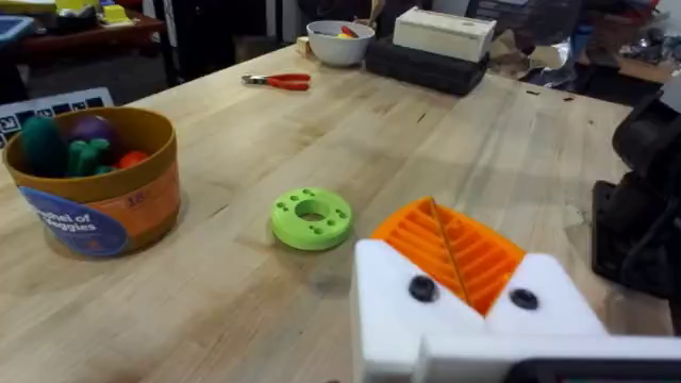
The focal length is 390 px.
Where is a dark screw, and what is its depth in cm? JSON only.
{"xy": [424, 296], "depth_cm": 10.7}
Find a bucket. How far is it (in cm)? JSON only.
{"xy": [108, 213], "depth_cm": 33.5}
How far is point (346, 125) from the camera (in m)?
0.64
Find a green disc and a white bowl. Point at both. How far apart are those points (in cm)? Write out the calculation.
Green disc: pixel (311, 211), depth ≈ 44.0 cm
White bowl: pixel (338, 52), depth ≈ 82.8 cm
Offset across the image ≈ 32.4 cm
Depth offset = 82.8 − 44.0 = 38.8 cm
Distance = √(offset across the image² + depth offset²) = √(32.4² + 38.8²) = 50.5 cm
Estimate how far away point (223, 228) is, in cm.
41.9
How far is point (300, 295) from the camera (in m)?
0.35
